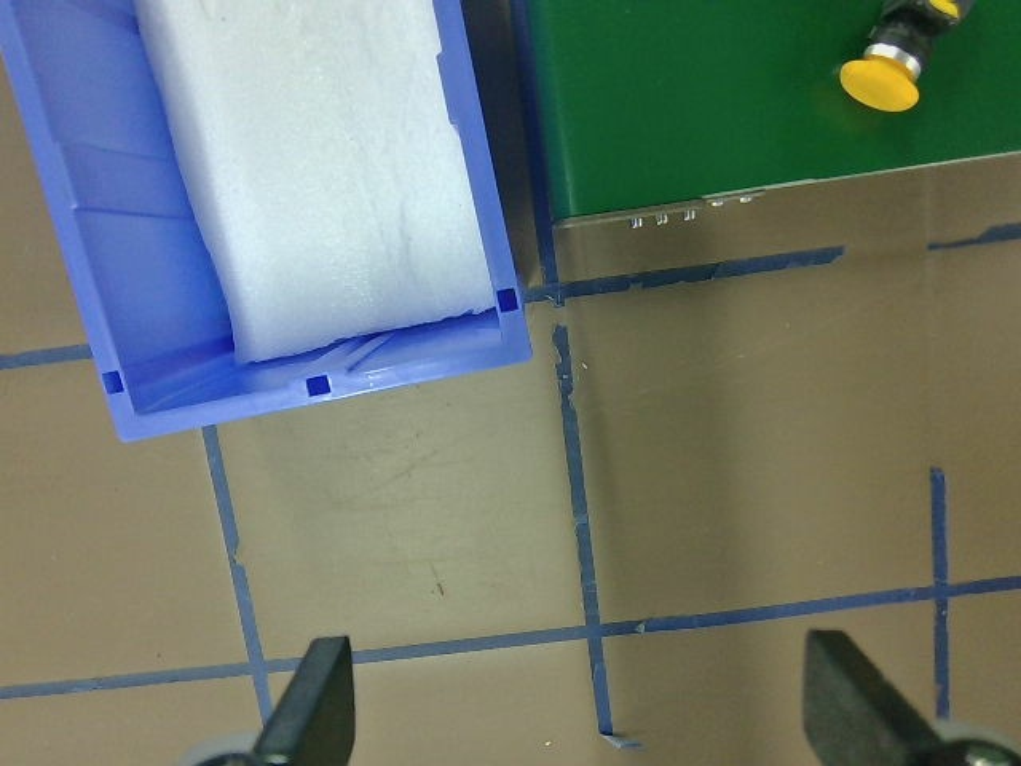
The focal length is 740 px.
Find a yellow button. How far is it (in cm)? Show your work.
Location: (881, 83)
Endpoints: (841, 84), (914, 84)
Span in pixels = 914 - 841 = 73 px
True span ≈ 3.4 cm
Depth = focal length · true span / span in pixels = 740 · 3.4 / 73 = 34.5 cm
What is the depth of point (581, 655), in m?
0.525
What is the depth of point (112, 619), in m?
0.526
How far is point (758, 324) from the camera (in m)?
0.478
